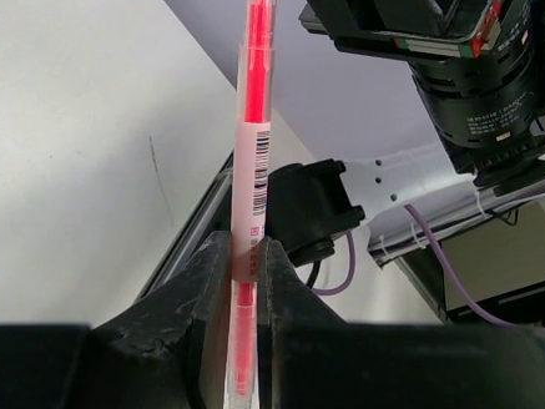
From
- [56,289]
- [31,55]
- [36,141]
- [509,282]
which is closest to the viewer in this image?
[56,289]

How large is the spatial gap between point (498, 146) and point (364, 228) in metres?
0.54

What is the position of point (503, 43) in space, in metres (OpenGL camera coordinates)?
(0.095, 0.066, -0.200)

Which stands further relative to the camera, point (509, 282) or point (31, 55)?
point (509, 282)

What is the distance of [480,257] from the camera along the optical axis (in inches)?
145.49

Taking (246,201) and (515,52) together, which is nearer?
(246,201)

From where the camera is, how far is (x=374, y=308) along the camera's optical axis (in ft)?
2.42

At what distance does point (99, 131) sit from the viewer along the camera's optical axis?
0.45 m

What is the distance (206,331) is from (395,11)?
0.12 m

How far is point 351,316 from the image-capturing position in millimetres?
676

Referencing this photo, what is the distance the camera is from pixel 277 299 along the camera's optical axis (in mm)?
93

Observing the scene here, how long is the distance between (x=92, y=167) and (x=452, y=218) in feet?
1.74

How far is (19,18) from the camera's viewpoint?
43.5cm

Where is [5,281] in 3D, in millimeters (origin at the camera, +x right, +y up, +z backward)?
(-182, -52, -330)

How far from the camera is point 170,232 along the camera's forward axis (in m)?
0.47

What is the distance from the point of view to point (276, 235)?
0.43 m

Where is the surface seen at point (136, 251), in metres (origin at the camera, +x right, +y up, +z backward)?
(-0.120, -0.041, -0.432)

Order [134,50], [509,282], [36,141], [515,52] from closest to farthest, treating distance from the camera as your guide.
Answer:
[515,52] → [36,141] → [134,50] → [509,282]

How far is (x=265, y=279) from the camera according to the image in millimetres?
106

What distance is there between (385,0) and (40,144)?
334 millimetres

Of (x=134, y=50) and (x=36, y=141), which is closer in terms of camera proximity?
(x=36, y=141)

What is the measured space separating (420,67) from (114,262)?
0.963 ft

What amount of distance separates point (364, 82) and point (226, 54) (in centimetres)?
20.1
